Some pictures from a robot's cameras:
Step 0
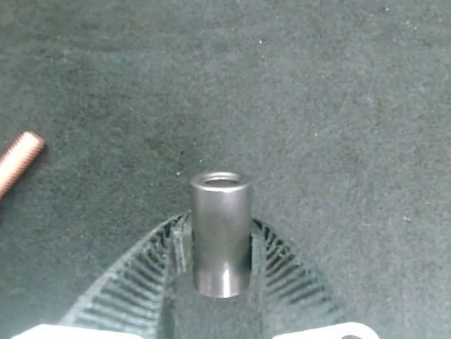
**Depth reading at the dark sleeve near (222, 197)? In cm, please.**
approximately 10.7 cm

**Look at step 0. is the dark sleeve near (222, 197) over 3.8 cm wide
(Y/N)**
N

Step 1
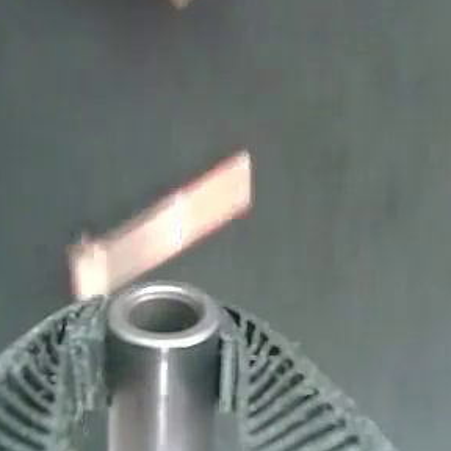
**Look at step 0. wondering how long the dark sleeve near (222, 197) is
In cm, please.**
approximately 3.8 cm

